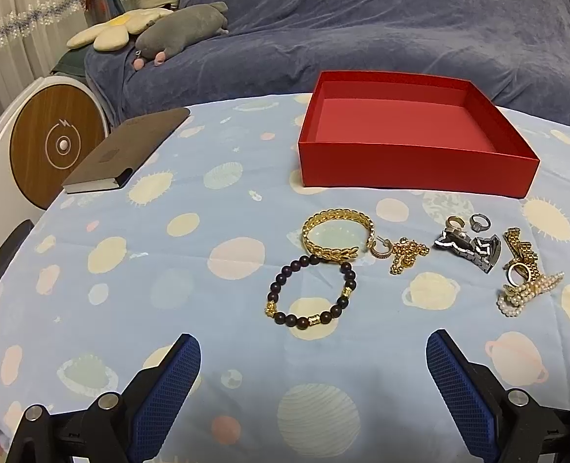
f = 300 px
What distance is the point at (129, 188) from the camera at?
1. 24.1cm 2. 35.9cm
2.
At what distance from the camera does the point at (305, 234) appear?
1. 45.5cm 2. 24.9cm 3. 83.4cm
2.
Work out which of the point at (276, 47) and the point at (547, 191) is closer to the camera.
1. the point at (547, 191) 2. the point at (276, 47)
1.
